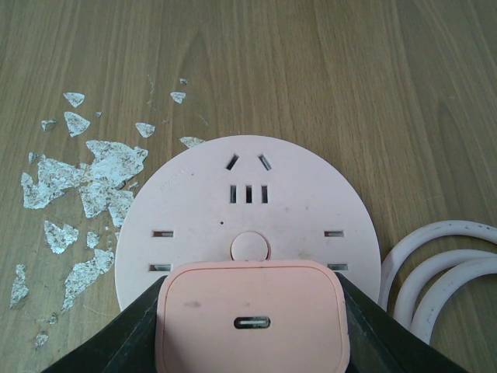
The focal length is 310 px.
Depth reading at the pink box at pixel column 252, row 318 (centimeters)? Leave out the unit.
7.1
